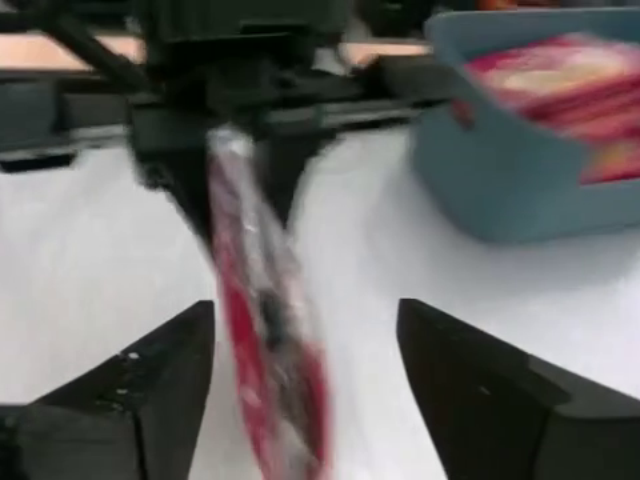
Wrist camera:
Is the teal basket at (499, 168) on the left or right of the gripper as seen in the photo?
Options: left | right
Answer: right
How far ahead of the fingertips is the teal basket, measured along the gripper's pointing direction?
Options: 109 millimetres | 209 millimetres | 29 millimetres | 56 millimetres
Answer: 209 millimetres
